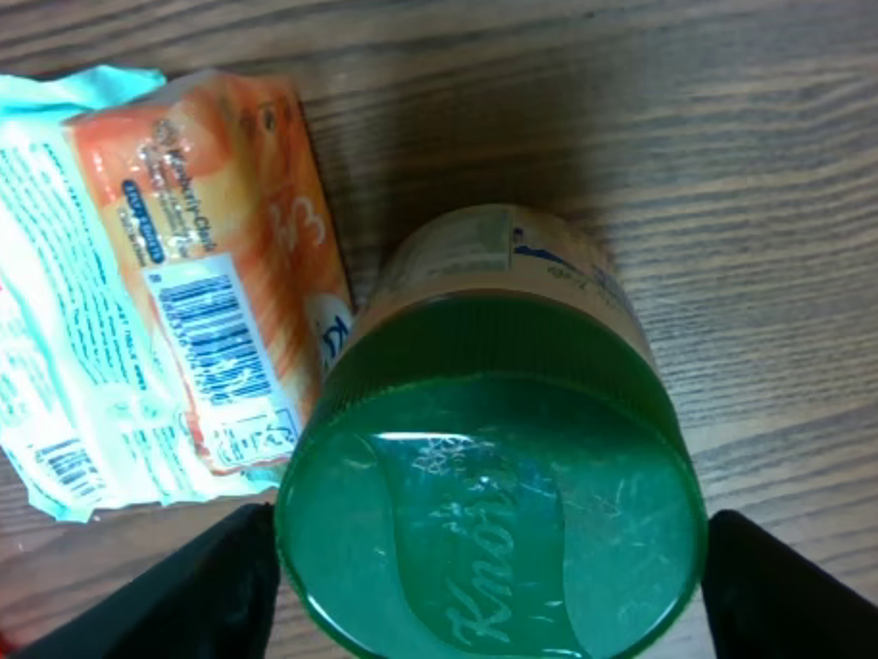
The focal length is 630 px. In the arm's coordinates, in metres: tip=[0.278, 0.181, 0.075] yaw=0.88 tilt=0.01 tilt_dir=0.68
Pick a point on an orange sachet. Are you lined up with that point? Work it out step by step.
Orange sachet: at (202, 296)
Going straight down, the gripper lands at: (494, 539)
Gap right in the picture ≈ -0.053 m
Gap up in the picture ≈ 0.028 m
Picture right, in the arm's axes = (cos(yaw), sin(yaw)) = (cos(0.88), sin(0.88)) = (0.637, 0.771)
Picture up, in the arm's axes = (-sin(yaw), cos(yaw)) = (-0.771, 0.637)
Move = gap right × picture right + gap up × picture up = -0.053 × (0.637, 0.771) + 0.028 × (-0.771, 0.637) = (-0.055, -0.023) m
Target = tip + move = (0.278, 0.181) + (-0.055, -0.023) = (0.223, 0.158) m
Length of the move = √((-0.055)² + (-0.023)²) = 0.060 m
Lined up (within 0.02 m)? 0.060 ≥ 0.02, so no
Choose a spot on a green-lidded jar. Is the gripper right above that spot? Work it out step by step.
Green-lidded jar: at (500, 525)
Going straight down, the gripper lands at: (494, 539)
Gap right in the picture ≈ 0.001 m
Gap up in the picture ≈ 0.008 m
Picture right, in the arm's axes = (cos(yaw), sin(yaw)) = (cos(0.88), sin(0.88)) = (0.637, 0.771)
Picture up, in the arm's axes = (-sin(yaw), cos(yaw)) = (-0.771, 0.637)
Move = gap right × picture right + gap up × picture up = 0.001 × (0.637, 0.771) + 0.008 × (-0.771, 0.637) = (-0.006, 0.006) m
Target = tip + move = (0.278, 0.181) + (-0.006, 0.006) = (0.272, 0.187) m
Length of the move = √((-0.006)² + 0.006²) = 0.008 m
Lined up (within 0.02 m)? 0.008 < 0.02, so yes
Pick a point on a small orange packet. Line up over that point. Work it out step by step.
Small orange packet: at (216, 256)
Going straight down, the gripper lands at: (494, 539)
Gap right in the picture ≈ -0.049 m
Gap up in the picture ≈ 0.035 m
Picture right, in the arm's axes = (cos(yaw), sin(yaw)) = (cos(0.88), sin(0.88)) = (0.637, 0.771)
Picture up, in the arm's axes = (-sin(yaw), cos(yaw)) = (-0.771, 0.637)
Move = gap right × picture right + gap up × picture up = -0.049 × (0.637, 0.771) + 0.035 × (-0.771, 0.637) = (-0.058, -0.015) m
Target = tip + move = (0.278, 0.181) + (-0.058, -0.015) = (0.220, 0.166) m
Length of the move = √((-0.058)² + (-0.015)²) = 0.060 m
Lined up to begin with (within 0.02 m)? 0.060 ≥ 0.02, so no
